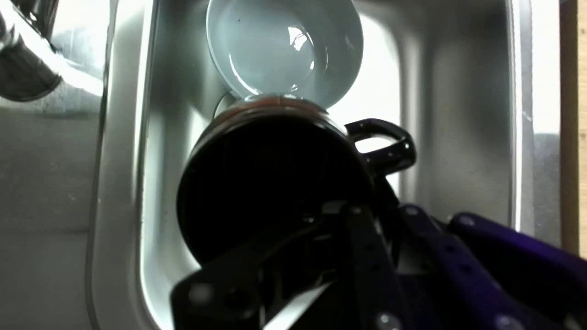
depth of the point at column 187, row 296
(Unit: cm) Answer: 8.6 cm, roughly.
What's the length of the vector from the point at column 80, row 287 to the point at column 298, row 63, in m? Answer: approx 0.347 m
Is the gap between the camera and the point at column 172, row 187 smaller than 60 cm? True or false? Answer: True
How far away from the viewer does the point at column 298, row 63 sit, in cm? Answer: It's roughly 42.7 cm from the lens.
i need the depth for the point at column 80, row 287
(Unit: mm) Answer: Close to 342 mm.
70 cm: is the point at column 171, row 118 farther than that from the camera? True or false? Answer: False
